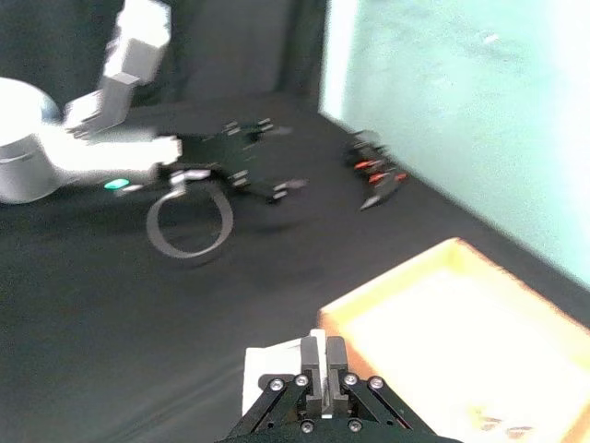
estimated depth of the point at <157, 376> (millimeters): 307
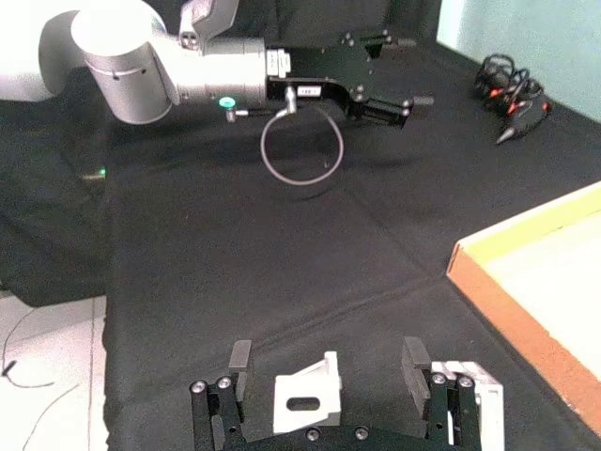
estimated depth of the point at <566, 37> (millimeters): 740
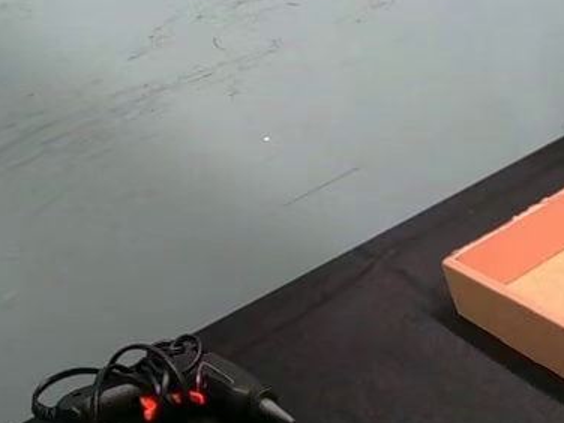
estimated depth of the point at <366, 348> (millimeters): 369
